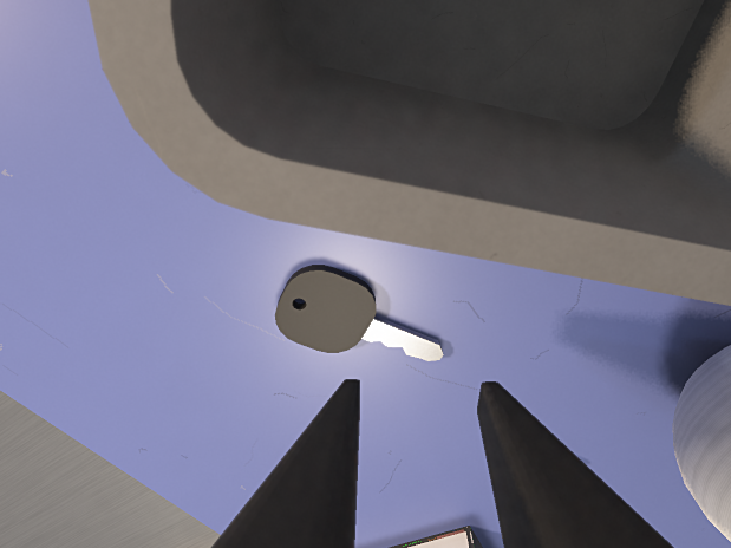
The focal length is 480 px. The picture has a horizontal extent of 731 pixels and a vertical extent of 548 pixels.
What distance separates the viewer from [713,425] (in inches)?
4.83

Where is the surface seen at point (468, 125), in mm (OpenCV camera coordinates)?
(18, -26, 83)

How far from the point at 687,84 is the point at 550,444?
0.261 ft

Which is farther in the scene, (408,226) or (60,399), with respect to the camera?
(60,399)

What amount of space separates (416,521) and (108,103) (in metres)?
0.18

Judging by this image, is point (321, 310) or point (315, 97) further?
point (321, 310)

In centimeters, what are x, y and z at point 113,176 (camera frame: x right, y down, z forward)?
(-6.3, -2.4, 12.0)

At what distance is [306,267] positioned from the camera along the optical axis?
0.13 meters

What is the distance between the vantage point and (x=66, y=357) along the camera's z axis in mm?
150

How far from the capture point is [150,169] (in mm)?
119

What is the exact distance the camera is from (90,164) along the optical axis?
0.388 feet

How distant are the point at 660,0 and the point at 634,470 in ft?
0.53

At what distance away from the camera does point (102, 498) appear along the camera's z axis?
0.19 metres

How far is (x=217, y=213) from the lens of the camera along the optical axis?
0.411 feet

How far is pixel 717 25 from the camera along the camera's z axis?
0.309ft

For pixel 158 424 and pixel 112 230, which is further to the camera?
pixel 158 424

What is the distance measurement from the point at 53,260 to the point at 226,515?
12.1 centimetres
